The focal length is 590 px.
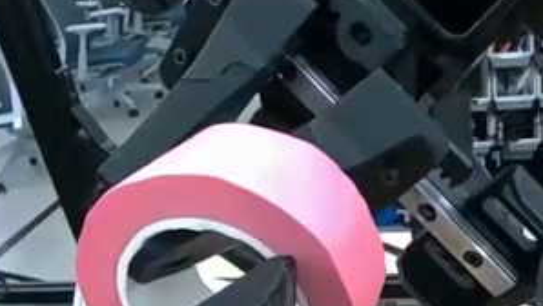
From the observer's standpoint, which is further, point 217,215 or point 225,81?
point 225,81

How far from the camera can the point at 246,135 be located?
0.121 meters

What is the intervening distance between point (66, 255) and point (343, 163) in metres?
2.700

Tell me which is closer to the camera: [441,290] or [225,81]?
[225,81]

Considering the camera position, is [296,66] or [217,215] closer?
[217,215]

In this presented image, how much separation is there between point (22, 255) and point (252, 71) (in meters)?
2.832

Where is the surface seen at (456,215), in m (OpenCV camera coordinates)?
(0.056, 0.019, 0.172)

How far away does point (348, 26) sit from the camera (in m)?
0.163

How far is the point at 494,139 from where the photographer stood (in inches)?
82.21

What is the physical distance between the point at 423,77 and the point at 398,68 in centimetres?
1.2

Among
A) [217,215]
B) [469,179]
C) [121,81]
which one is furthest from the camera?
[121,81]

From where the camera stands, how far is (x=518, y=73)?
79.74 inches

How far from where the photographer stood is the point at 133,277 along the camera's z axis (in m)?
0.125

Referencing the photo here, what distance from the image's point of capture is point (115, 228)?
0.119 metres

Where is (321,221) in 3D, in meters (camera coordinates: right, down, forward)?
(0.009, 0.013, 0.108)

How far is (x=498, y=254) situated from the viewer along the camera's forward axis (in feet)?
0.556

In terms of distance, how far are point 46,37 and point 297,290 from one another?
0.493 m

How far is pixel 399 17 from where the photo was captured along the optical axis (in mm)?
166

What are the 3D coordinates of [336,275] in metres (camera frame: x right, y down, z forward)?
(0.012, 0.022, 0.105)

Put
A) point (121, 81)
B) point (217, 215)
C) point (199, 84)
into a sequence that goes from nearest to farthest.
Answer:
1. point (217, 215)
2. point (199, 84)
3. point (121, 81)

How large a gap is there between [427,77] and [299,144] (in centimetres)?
6.9

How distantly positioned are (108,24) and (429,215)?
414.8cm

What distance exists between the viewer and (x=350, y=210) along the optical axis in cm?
11.6
